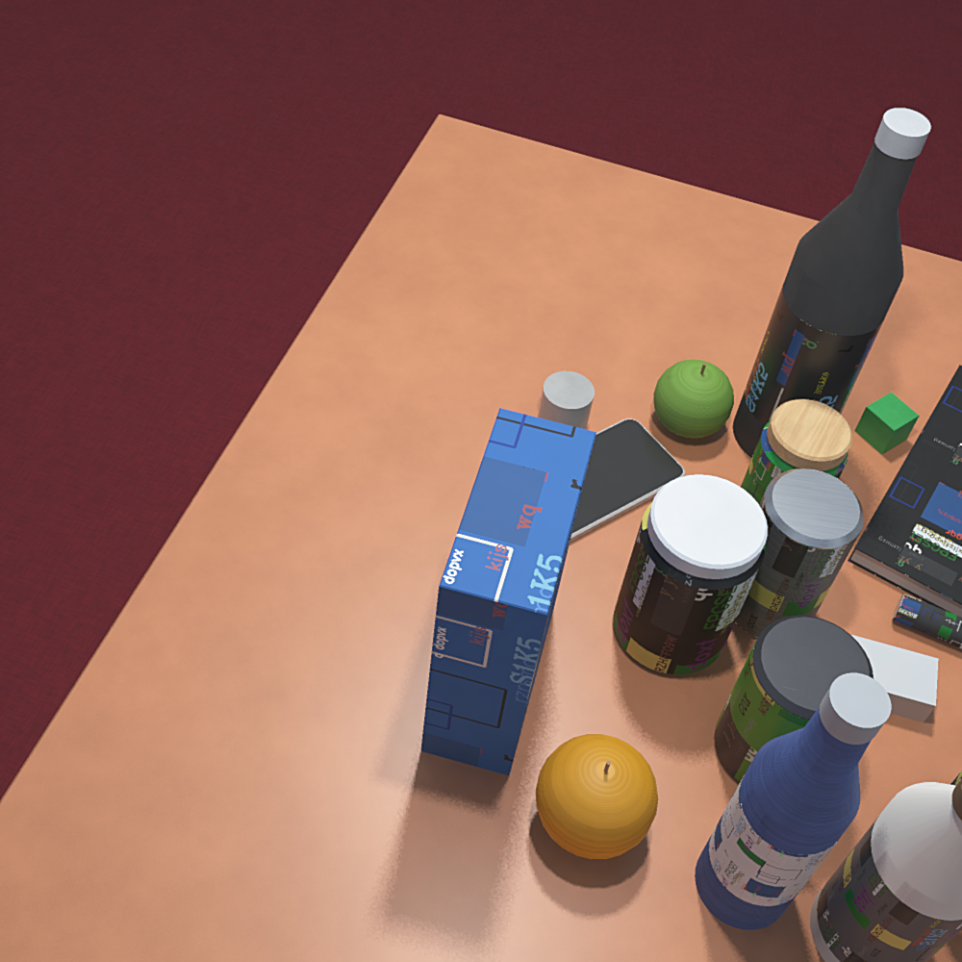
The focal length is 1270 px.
How far is it from the bottle near (x=836, y=288) over to the can near (x=800, y=545)? -> 18.4 centimetres
How far is it from the cylinder near (x=567, y=399) over to the spot at pixel (x=382, y=622)? -> 23.6 centimetres
How far is it from the spot at pixel (x=704, y=556) over to the spot at pixel (x=892, y=921)? -> 23.1 centimetres
